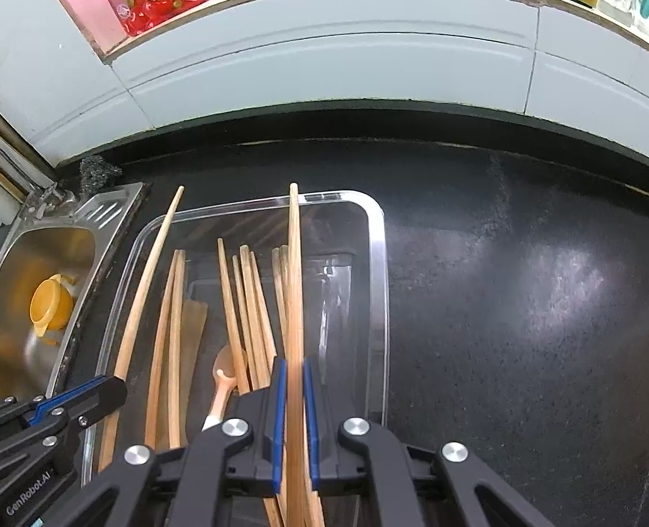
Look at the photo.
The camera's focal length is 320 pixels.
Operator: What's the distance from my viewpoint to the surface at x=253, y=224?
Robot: about 23.8 cm
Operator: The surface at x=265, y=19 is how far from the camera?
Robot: about 21.9 cm
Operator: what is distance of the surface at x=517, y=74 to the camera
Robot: about 20.9 cm
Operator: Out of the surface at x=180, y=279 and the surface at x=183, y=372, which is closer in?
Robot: the surface at x=183, y=372
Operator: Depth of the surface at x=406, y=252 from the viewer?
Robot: about 23.6 cm
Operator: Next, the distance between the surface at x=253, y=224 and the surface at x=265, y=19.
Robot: about 19.5 cm
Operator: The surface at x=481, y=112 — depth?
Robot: about 25.3 cm
